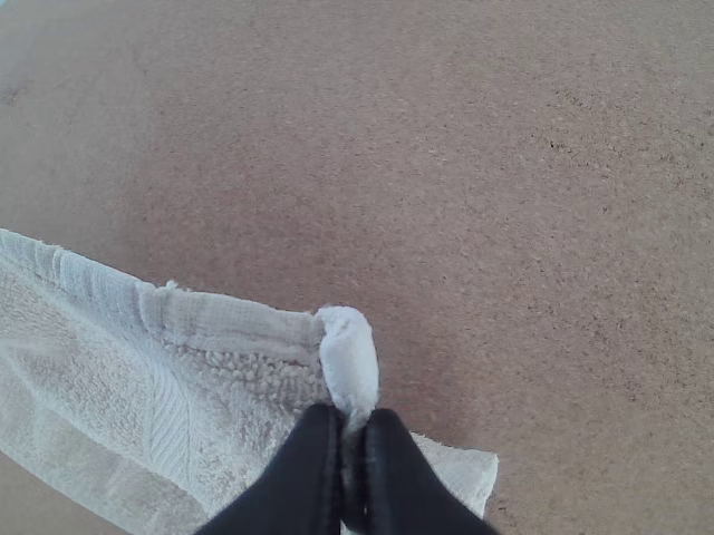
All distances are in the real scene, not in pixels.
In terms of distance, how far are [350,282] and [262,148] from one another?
0.08 m

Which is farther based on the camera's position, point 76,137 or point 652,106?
point 76,137

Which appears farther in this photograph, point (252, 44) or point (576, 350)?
point (252, 44)

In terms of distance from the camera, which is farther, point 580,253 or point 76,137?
point 76,137

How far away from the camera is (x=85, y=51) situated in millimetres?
353

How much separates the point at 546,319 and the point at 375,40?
154 mm

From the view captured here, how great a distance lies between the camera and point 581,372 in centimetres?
22.6

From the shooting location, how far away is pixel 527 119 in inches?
9.80

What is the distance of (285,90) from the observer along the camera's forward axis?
29.0cm

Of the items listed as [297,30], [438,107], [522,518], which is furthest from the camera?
[297,30]

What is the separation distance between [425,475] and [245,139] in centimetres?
25.2

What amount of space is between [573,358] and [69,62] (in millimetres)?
365

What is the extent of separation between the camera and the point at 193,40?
0.32 metres

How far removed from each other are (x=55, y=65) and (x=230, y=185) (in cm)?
20.5

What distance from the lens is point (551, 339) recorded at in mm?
232

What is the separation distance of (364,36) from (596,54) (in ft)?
0.37

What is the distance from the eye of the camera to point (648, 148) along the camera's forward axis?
9.06 inches

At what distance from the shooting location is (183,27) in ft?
1.06

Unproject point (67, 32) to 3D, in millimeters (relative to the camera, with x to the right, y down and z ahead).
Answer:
(-220, -184, 366)

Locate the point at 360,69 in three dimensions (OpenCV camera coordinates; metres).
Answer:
(-0.002, -0.101, 0.278)

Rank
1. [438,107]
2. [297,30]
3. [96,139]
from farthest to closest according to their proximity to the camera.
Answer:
[96,139]
[297,30]
[438,107]

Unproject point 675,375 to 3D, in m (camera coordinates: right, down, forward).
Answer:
(0.123, 0.037, 0.212)

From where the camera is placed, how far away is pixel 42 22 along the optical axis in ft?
1.26
